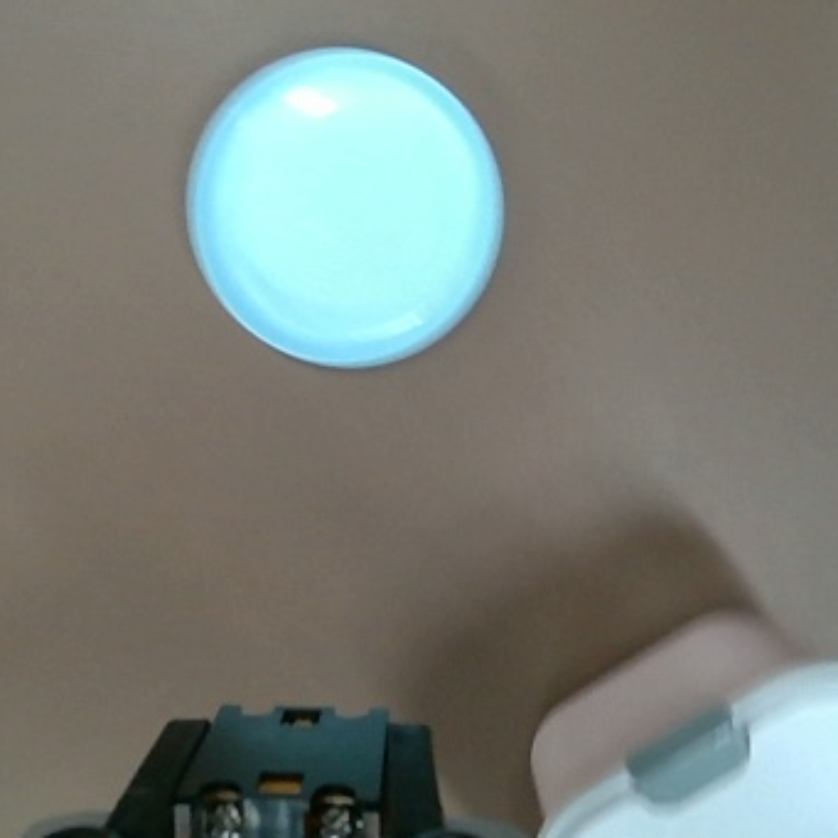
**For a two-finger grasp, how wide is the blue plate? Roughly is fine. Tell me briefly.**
Around 0.19 metres, I'd say.

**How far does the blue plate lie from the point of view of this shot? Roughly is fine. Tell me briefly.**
Estimated at 0.59 metres.

